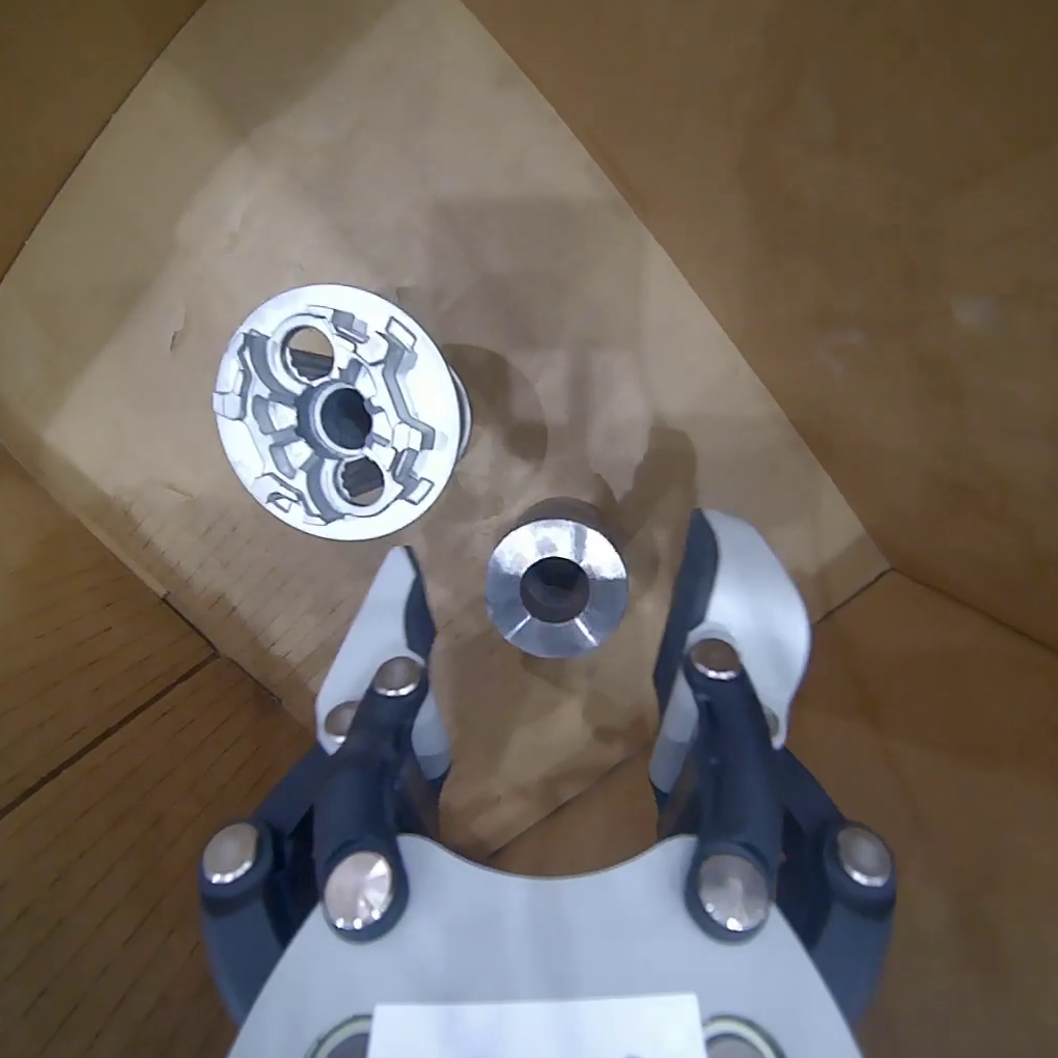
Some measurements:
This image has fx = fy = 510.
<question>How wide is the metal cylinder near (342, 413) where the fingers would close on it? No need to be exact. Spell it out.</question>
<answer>Six centimetres.</answer>
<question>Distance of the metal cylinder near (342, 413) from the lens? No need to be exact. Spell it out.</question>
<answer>Thirteen centimetres.</answer>
